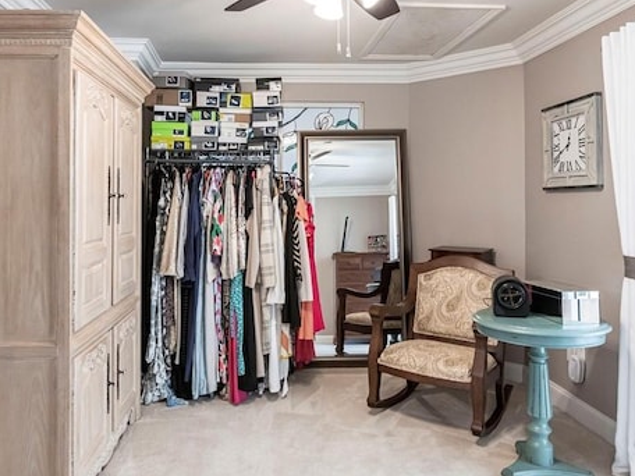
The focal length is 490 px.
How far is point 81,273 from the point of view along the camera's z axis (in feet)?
6.71

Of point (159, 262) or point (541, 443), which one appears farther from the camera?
point (159, 262)

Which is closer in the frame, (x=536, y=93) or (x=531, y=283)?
(x=531, y=283)

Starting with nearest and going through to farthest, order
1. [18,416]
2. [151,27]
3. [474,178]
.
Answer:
[18,416] < [151,27] < [474,178]

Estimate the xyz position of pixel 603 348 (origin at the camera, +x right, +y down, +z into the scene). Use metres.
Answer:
(1.60, 0.62, 2.87)

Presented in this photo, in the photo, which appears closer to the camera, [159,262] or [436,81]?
[159,262]

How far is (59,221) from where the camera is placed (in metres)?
1.89

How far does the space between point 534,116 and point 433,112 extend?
749mm

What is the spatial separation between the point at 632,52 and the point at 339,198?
2.10m

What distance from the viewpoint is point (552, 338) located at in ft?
7.39

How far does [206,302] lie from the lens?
10.5 feet

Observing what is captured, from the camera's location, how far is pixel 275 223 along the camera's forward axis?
3.27m

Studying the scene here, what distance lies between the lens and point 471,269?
3314mm

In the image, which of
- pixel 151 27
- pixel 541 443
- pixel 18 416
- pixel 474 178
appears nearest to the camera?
pixel 18 416

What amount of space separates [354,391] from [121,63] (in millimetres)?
2568

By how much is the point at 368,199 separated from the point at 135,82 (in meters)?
1.98

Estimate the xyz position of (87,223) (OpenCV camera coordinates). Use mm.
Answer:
(-1025, -65, 2112)

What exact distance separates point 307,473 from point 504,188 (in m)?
2.44

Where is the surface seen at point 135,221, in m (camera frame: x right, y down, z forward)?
(-1.09, -0.10, 2.87)

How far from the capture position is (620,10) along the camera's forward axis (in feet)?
8.69

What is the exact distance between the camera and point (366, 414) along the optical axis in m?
3.11

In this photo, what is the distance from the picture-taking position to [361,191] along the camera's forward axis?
3905 mm

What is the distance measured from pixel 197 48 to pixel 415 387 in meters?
2.84
